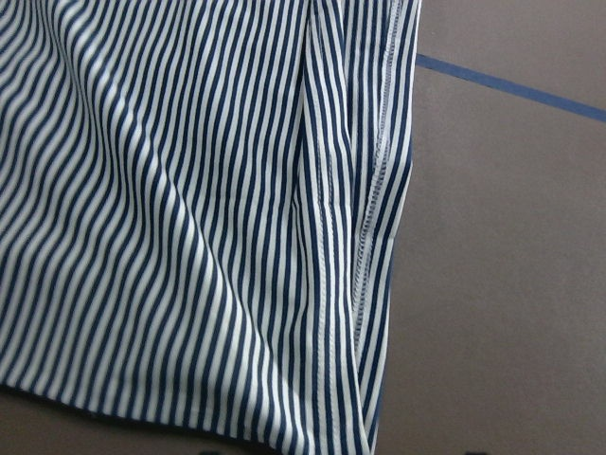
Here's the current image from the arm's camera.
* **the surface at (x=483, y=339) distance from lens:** 237 mm
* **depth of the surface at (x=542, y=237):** 265 mm
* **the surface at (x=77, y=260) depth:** 215 mm
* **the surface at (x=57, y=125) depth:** 238 mm
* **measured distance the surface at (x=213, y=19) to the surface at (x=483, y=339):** 248 mm
